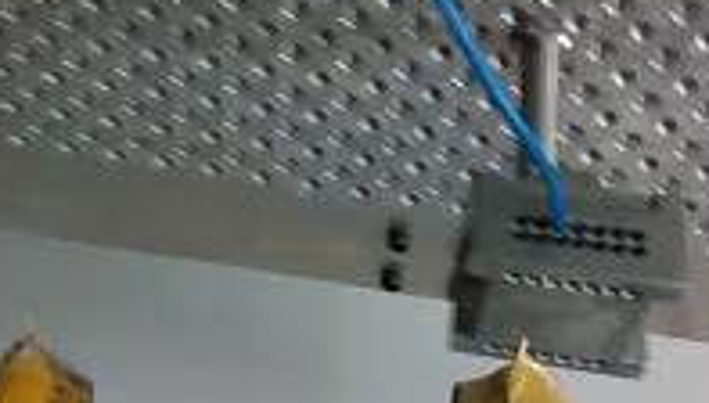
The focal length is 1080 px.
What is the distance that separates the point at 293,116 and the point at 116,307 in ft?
1.978

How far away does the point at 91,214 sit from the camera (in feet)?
1.542

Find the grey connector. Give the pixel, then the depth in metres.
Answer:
(570, 268), 0.237 metres

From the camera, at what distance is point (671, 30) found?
353mm

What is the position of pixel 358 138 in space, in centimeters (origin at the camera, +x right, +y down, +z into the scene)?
(0.1, -2.4, 41.1)

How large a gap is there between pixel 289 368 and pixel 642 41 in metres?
0.636

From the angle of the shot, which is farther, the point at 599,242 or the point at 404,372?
the point at 404,372

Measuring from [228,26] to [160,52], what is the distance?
0.031 metres

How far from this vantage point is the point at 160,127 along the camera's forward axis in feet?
1.379

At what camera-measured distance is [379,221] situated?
450mm

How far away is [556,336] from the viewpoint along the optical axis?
0.258 m

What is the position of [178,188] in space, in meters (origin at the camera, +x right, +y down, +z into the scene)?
(-0.074, -0.005, 0.449)

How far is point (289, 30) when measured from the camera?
1.217 feet

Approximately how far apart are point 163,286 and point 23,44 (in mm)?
606

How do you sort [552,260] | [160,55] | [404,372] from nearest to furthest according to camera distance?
[552,260] < [160,55] < [404,372]

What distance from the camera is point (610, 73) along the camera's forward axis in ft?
1.216

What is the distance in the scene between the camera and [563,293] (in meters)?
0.243
